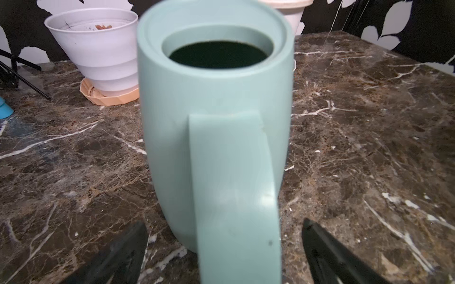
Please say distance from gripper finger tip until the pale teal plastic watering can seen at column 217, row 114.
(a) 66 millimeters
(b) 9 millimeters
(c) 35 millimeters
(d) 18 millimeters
a
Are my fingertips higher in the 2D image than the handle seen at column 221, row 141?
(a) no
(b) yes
a
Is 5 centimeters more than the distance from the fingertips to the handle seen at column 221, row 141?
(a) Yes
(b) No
b
